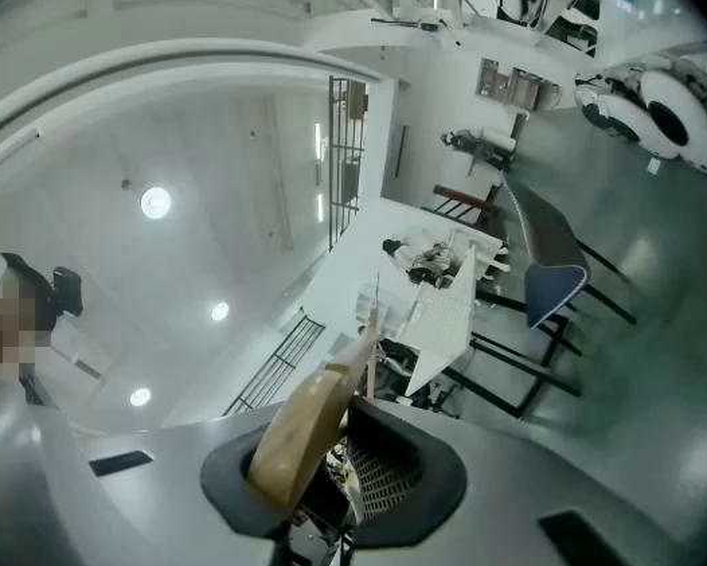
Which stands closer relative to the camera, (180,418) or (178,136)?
(178,136)

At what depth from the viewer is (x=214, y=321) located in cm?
507.7

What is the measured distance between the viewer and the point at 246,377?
173.66 inches

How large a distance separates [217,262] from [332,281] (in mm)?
3343

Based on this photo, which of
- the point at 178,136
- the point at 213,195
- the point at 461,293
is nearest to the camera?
the point at 461,293

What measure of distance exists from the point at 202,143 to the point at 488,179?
6244 millimetres

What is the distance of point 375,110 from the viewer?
3.11m

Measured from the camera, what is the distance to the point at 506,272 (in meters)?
2.23

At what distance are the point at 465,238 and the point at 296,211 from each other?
6.12 meters

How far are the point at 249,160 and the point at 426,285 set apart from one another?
19.162 feet

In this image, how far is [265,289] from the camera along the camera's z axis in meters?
6.32

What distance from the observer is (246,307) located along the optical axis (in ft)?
18.94

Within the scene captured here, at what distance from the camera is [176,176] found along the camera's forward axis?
3.10 metres

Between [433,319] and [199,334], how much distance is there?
20.649 ft

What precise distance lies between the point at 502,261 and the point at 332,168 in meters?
4.00

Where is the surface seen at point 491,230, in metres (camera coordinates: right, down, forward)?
(2.260, -0.877, 2.977)

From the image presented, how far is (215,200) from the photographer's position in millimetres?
4201

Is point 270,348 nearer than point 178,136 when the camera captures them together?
No

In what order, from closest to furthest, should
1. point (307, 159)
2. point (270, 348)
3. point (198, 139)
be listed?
point (198, 139), point (270, 348), point (307, 159)

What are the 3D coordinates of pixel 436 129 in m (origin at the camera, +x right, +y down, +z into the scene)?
(1.823, -3.321, 3.712)

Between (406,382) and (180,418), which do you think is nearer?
(406,382)

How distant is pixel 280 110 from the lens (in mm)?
4515

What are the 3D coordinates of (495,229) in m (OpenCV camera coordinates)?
(2.358, -0.912, 2.993)
